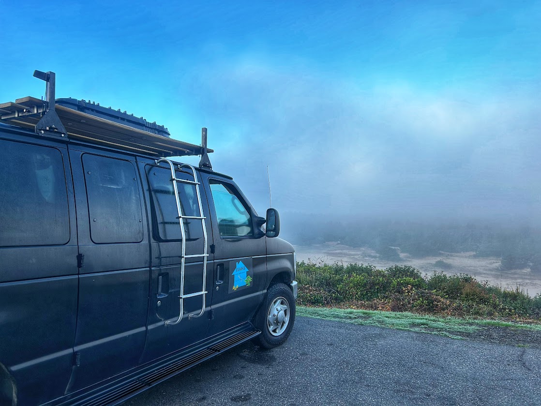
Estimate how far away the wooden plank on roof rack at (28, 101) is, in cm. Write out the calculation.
Endpoints: (16, 99), (43, 106)
True span ≈ 21.4 cm
Span in the image = √((43 - 16)² + (106 - 99)²) = 28 px
Focal length ≈ 380 px
Distance from the camera = focal length × true span / span in the image = 380 × 21.4 / 28 = 290.4 cm
